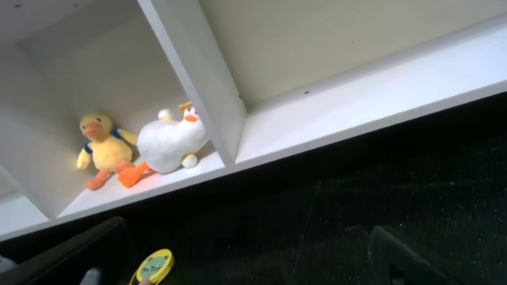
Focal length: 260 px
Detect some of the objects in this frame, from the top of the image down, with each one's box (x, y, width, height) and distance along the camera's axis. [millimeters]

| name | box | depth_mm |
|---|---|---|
| white shelf | [236, 17, 271, 150] | 307 |
| white plush duck | [119, 102, 89, 85] | 355 |
| yellow plush duck | [77, 114, 60, 76] | 456 |
| white shelf | [59, 151, 165, 68] | 400 |
| white shelf | [0, 192, 48, 47] | 518 |
| yellow tape measure | [129, 249, 45, 36] | 338 |

